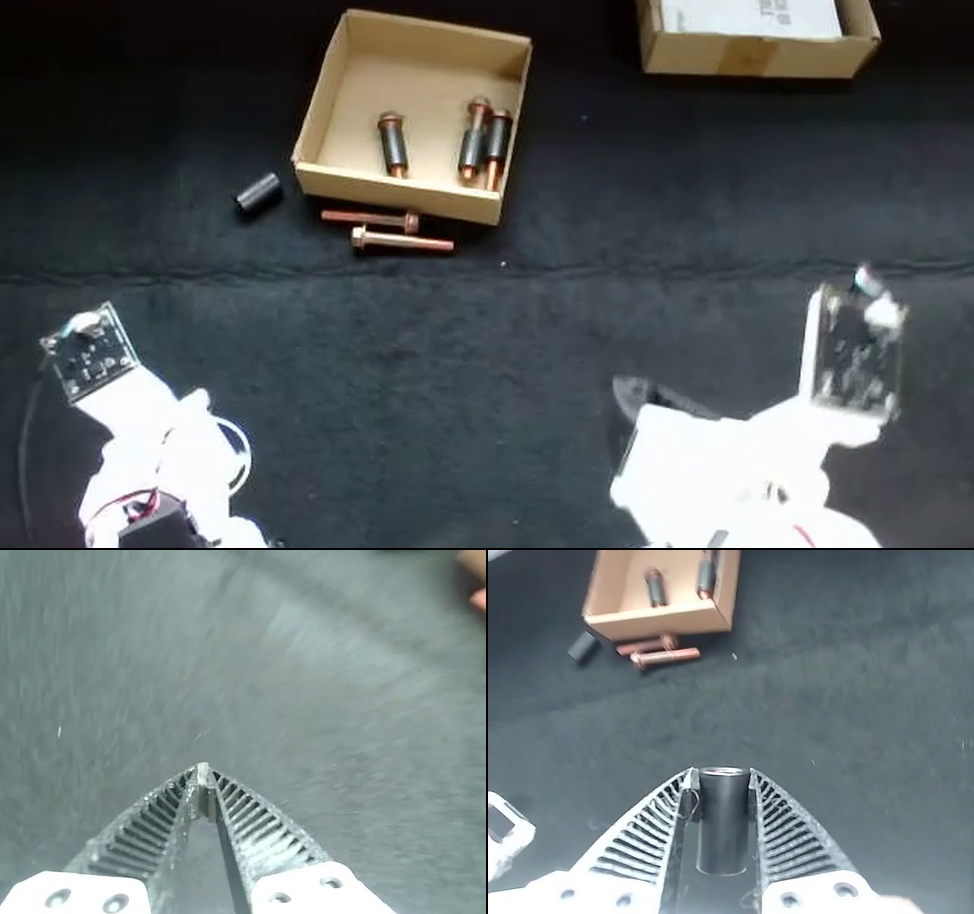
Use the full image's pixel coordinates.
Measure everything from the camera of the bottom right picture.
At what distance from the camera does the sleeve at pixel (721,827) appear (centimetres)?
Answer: 12.5 centimetres
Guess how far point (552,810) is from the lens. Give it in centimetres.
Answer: 38.0 centimetres
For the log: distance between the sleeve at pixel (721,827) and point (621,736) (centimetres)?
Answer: 27.5 centimetres
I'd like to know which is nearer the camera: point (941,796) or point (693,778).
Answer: Point (693,778)
